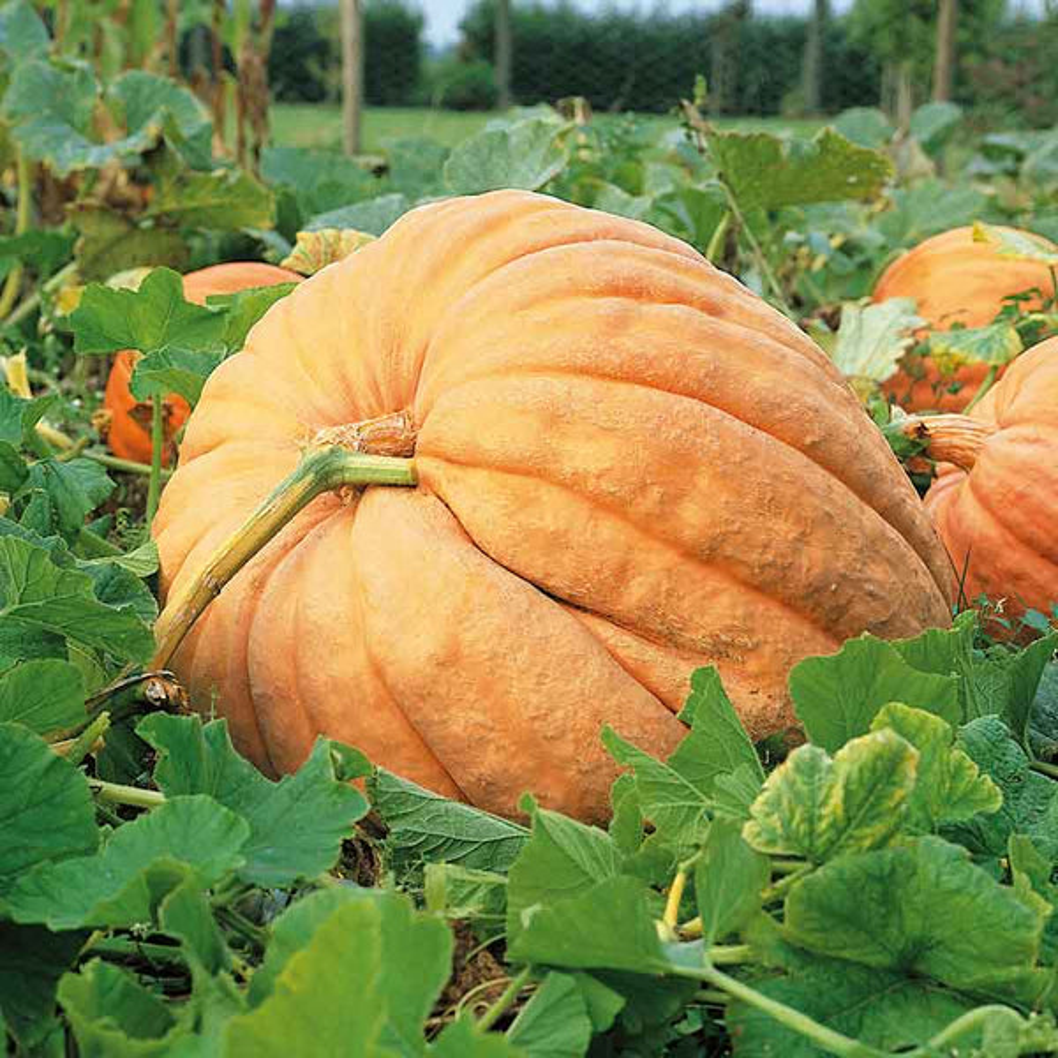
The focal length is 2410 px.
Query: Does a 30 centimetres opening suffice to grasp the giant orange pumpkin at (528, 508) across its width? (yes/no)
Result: no
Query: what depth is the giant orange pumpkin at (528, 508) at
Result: Close to 211.2 centimetres.
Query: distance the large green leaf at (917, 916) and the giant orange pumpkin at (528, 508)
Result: About 58.8 centimetres apart.
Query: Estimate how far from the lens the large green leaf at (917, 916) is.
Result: It's about 167.6 centimetres away.
